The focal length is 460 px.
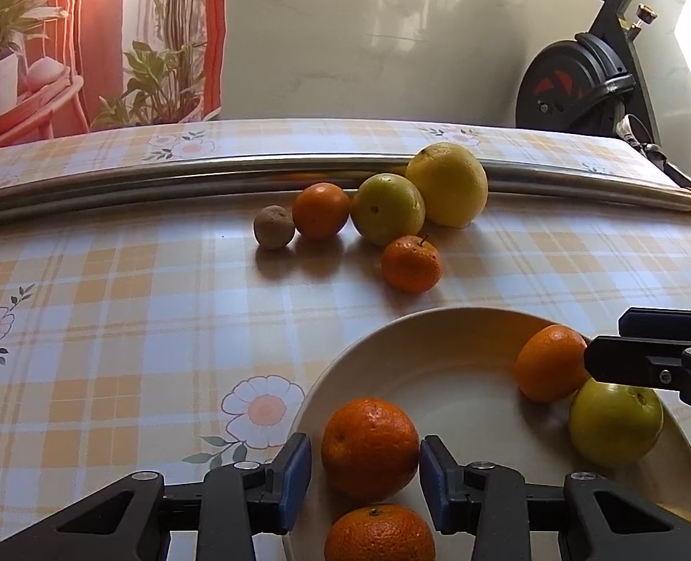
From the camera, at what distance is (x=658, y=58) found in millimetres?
1044

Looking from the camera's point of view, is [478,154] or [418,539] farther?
[478,154]

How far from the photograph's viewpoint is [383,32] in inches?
49.67

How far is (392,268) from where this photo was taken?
0.260m

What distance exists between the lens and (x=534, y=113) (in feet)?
4.191

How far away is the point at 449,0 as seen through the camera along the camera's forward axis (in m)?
1.226

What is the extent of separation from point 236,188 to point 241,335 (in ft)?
0.416

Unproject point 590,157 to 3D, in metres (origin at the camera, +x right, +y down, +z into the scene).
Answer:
(0.290, -0.156, 0.490)

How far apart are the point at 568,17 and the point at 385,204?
153.5 centimetres

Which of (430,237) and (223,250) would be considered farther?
(430,237)

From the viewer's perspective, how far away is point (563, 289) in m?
0.291

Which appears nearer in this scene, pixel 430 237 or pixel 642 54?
pixel 430 237

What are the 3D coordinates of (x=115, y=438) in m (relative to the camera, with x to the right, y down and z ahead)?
(-0.103, 0.067, 0.179)

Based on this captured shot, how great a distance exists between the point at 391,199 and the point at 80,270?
0.195 metres

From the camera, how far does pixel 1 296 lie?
0.231m

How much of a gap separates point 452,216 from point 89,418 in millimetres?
247

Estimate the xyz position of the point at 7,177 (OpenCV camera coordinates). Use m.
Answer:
(-0.309, -0.104, 0.337)

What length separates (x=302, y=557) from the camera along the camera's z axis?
131 millimetres

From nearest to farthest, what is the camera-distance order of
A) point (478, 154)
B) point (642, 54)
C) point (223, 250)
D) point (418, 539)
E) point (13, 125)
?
point (418, 539) < point (223, 250) < point (478, 154) < point (13, 125) < point (642, 54)

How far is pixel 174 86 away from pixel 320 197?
83.9 centimetres

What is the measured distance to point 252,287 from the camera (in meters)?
0.259

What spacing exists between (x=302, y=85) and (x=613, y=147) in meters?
0.992

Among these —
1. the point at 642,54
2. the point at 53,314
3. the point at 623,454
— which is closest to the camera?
the point at 623,454
